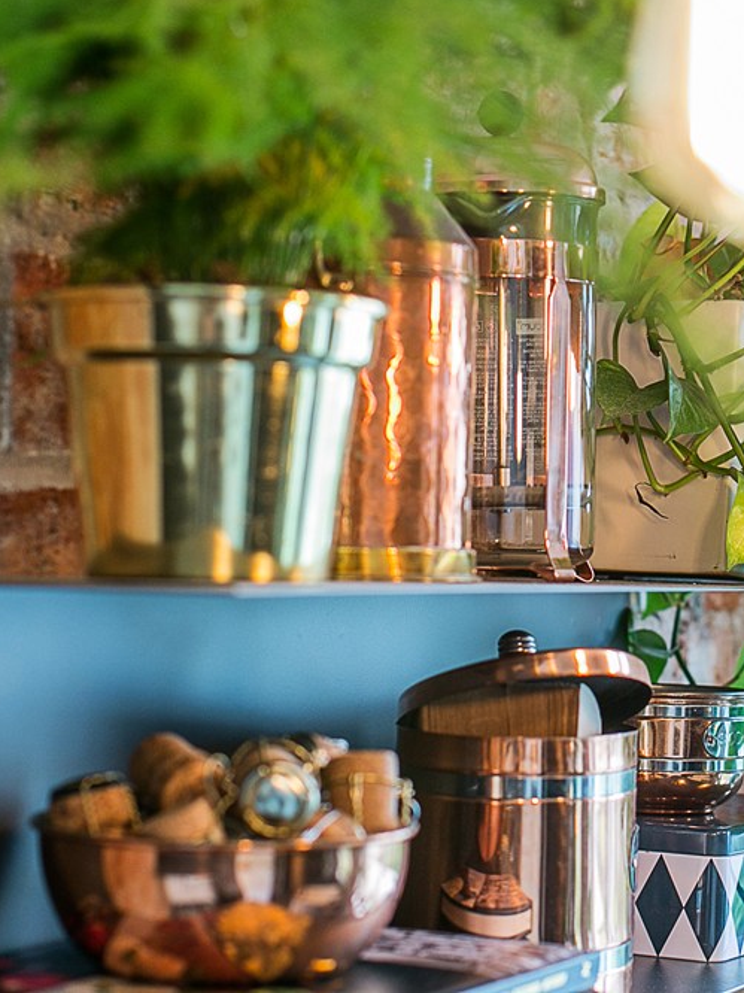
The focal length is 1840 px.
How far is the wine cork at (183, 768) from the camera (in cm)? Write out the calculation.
Opposite edges: (128, 773), (226, 773)
Actual span ≈ 4.4 cm
Span in the image = 226 − 128 = 98 px
Distance = focal length × actual span / span in the image = 1840 × 4.4 / 98 = 82.6 cm
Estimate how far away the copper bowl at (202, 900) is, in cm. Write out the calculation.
Opposite edges: (45, 888), (400, 900)
Actual span ≈ 15.3 cm
Span in the image = √((400 − 45)² + (900 − 888)²) = 355 px
Distance = focal length × actual span / span in the image = 1840 × 15.3 / 355 = 79.3 cm
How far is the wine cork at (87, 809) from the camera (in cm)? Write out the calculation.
Opposite edges: (45, 812), (139, 812)
Actual span ≈ 4.1 cm
Span in the image = 139 − 45 = 94 px
Distance = focal length × actual span / span in the image = 1840 × 4.1 / 94 = 80.3 cm
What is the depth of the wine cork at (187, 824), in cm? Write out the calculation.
Opposite edges: (142, 835), (214, 806)
Actual span ≈ 3.3 cm
Span in the image = √((214 − 142)² + (835 − 806)²) = 78 px
Distance = focal length × actual span / span in the image = 1840 × 3.3 / 78 = 77.8 cm
